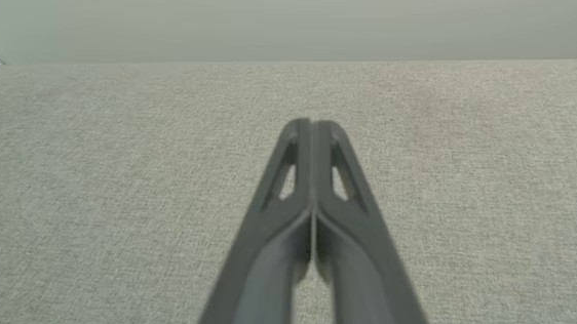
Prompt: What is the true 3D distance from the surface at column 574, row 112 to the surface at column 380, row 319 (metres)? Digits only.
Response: 0.344

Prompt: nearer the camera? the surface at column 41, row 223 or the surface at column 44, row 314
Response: surface at column 44, row 314

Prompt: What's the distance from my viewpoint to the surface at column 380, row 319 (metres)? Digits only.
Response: 0.067

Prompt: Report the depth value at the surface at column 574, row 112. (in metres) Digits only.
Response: 0.350

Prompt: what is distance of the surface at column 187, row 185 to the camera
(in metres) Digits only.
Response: 0.322

